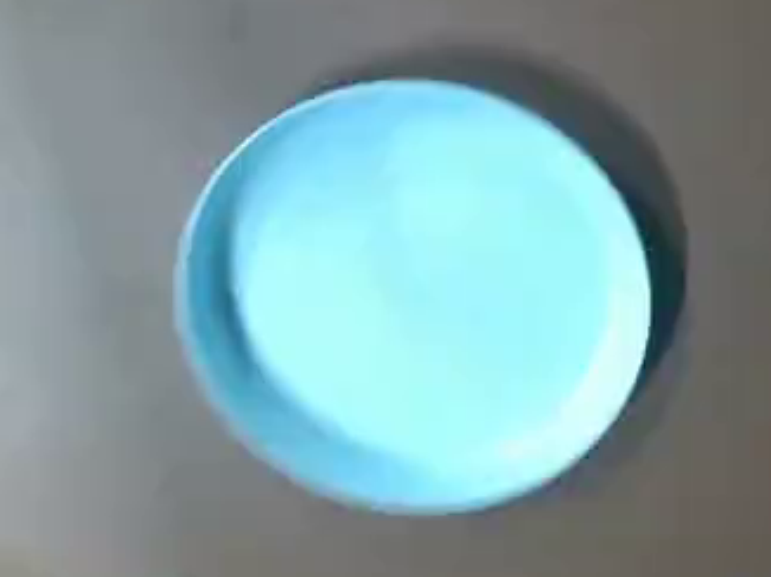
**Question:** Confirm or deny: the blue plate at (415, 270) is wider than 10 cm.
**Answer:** yes

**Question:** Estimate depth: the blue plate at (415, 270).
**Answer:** 14.6 in

